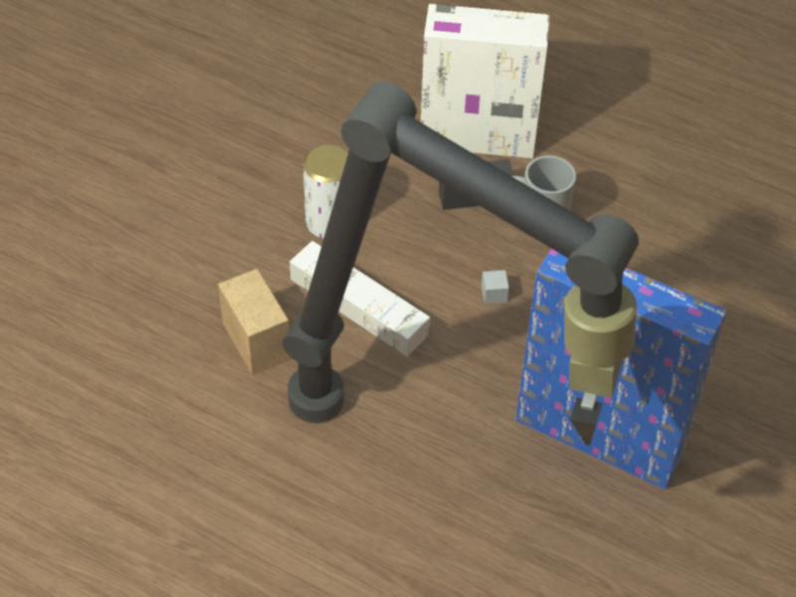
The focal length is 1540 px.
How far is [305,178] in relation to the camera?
6.549 feet

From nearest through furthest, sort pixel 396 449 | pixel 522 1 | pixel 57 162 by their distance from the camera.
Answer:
pixel 396 449
pixel 57 162
pixel 522 1

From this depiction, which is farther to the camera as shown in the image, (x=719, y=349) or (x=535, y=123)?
(x=535, y=123)

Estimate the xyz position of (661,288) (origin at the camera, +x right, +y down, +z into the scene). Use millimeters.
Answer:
(282, -11, 1655)

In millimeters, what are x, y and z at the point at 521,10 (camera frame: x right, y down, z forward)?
(189, -440, 2355)

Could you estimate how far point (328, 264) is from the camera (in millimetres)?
1644

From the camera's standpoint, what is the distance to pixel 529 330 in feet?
5.74

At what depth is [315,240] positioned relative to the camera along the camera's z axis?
2070 millimetres

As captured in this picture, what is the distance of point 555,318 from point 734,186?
0.55 m

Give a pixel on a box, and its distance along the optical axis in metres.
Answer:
(646, 379), 1.706 metres

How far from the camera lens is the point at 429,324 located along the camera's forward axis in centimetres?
195.9

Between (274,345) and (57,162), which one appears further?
(57,162)

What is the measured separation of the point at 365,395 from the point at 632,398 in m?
0.35

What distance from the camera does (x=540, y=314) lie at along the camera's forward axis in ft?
5.63

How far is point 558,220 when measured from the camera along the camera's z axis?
4.727 feet

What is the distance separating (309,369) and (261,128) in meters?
0.50

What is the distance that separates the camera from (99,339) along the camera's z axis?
6.442 feet

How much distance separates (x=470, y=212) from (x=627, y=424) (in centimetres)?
44.6
